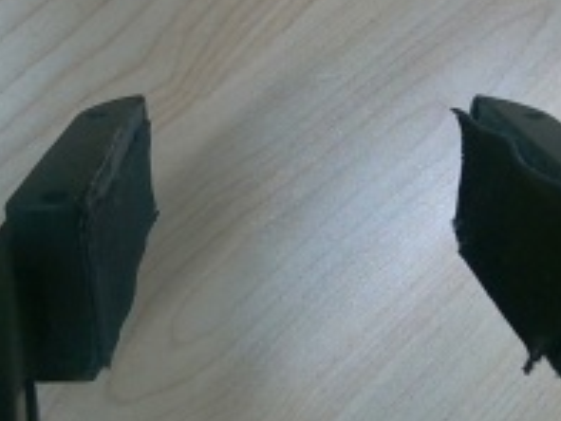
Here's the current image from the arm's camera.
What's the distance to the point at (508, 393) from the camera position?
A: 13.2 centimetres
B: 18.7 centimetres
B
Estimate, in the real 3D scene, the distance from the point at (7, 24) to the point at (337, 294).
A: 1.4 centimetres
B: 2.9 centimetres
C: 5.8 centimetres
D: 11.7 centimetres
D
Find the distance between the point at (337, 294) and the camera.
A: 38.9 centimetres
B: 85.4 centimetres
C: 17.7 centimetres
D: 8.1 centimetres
C
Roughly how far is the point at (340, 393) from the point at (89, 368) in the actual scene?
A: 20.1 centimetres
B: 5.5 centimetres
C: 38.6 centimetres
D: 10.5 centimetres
D
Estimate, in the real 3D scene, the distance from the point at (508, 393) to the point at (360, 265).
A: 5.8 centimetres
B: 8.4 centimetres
A
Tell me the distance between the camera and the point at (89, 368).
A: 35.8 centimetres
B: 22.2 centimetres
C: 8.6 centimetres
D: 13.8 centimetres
C
